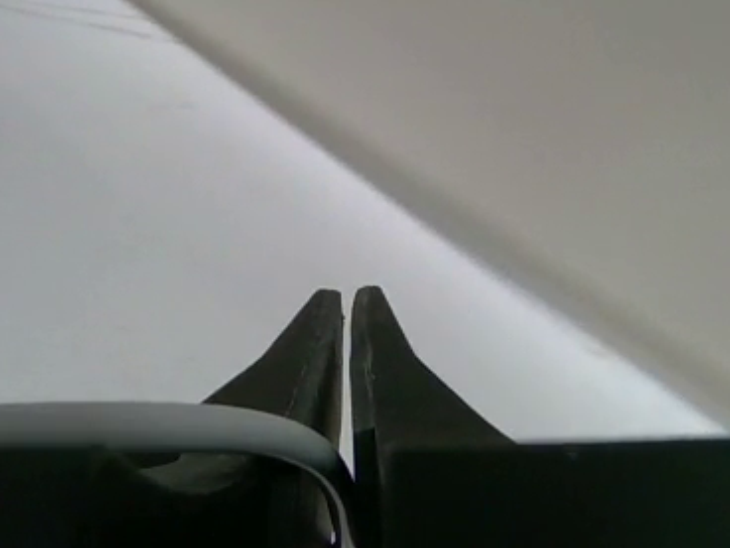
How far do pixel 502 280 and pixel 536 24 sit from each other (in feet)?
0.663

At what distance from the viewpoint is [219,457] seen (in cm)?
7.5

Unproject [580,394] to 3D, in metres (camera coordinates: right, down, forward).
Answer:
(0.148, 0.082, 0.547)

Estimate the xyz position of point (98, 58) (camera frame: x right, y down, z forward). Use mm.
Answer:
(-221, -178, 638)

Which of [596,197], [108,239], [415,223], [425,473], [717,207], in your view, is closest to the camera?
[425,473]

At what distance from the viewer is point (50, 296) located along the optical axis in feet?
1.725

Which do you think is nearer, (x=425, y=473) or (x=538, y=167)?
(x=425, y=473)

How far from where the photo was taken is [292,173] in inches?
23.91

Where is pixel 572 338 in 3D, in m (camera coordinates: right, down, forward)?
(0.149, 0.046, 0.568)

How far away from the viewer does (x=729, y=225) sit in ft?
1.511

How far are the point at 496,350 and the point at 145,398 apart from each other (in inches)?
9.33

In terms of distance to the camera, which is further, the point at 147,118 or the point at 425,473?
the point at 147,118

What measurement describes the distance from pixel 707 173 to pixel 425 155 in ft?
0.700

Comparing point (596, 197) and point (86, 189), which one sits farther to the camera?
point (86, 189)

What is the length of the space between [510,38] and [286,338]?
399 millimetres

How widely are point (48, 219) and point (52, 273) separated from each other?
4.5cm

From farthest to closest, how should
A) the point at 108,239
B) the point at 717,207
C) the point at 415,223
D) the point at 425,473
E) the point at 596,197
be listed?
the point at 415,223 → the point at 108,239 → the point at 596,197 → the point at 717,207 → the point at 425,473

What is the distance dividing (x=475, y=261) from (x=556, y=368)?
9.9 cm

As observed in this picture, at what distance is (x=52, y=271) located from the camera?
0.536 meters

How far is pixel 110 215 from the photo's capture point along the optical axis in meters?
0.565

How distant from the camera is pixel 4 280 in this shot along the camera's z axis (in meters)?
0.527

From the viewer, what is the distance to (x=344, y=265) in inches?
22.50

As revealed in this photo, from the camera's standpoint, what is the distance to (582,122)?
1.565ft
